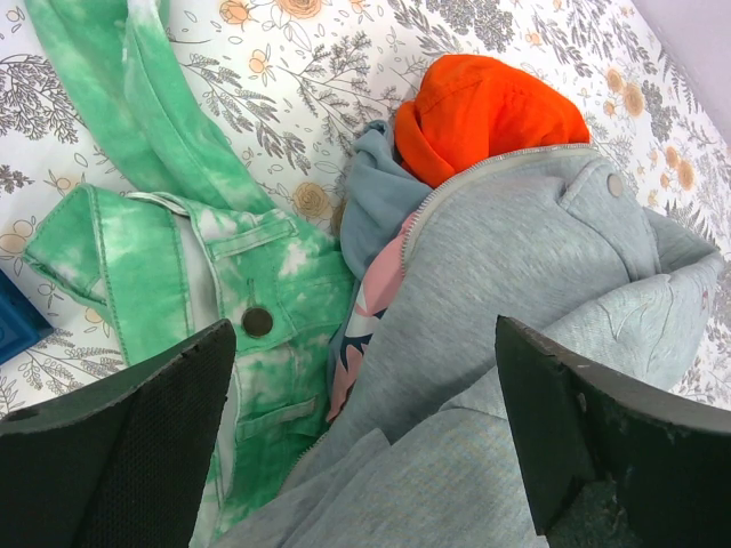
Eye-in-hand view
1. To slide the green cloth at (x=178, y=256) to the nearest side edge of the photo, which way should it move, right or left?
left
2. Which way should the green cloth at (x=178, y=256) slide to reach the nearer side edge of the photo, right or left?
left
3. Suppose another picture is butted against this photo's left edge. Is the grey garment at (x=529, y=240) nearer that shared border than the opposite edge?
no
